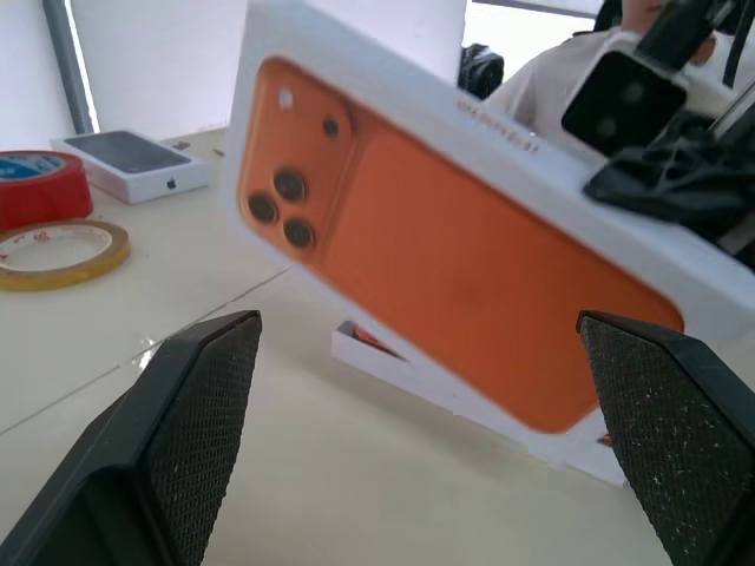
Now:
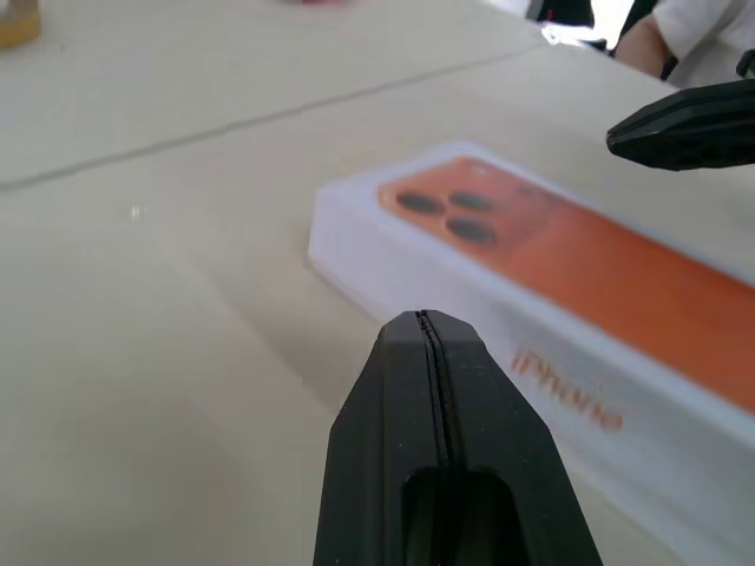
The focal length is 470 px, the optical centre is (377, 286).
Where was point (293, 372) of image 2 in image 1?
[339, 399]
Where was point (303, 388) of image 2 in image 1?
[347, 406]
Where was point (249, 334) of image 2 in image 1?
[313, 386]
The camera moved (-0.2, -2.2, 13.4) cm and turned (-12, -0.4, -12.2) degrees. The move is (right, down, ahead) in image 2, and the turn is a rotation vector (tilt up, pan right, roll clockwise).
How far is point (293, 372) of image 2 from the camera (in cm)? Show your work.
In image 1: (339, 399)
Lens distortion: small
With the camera's turn undone = (339, 399) rotated by (12, 0.4, 12.2) degrees = (331, 289)
Disparity in y = 289 − 372 = -83 px
Pixels from centre = 289 − 286 = 3 px
Depth = (focal length × move down − pixels from centre × move ahead) / disparity = (470 × (-2.2) − 3 × 13.4) / (-83) = (-1034 − 40.2) / (-83) = -1074.2 / (-83) = 12.9 cm
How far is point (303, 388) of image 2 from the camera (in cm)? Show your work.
In image 1: (347, 406)
Lens distortion: small
With the camera's turn undone = (347, 406) rotated by (12, 0.4, 12.2) degrees = (337, 297)
Disparity in y = 297 − 388 = -91 px
Pixels from centre = 297 − 286 = 11 px
Depth = (focal length × move down − pixels from centre × move ahead) / disparity = (470 × (-2.2) − 11 × 13.4) / (-91) = (-1034 − 147.4) / (-91) = -1181.4 / (-91) = 13.0 cm
